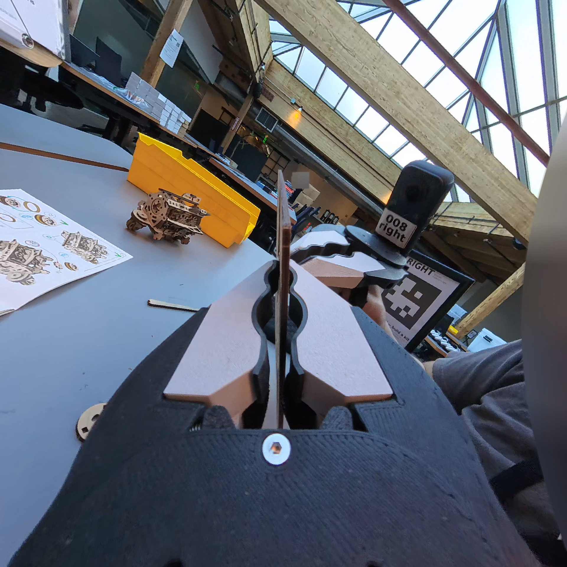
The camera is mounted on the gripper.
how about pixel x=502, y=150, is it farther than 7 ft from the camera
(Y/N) Y
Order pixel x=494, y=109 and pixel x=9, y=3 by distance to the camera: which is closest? pixel x=9, y=3
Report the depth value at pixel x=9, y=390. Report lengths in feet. 0.5
